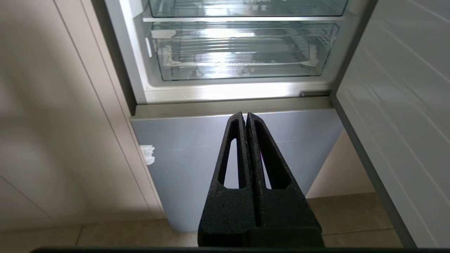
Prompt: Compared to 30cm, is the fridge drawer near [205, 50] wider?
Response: no

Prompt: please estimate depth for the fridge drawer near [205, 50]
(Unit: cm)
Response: approximately 57cm

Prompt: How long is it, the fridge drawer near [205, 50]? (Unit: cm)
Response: approximately 44cm

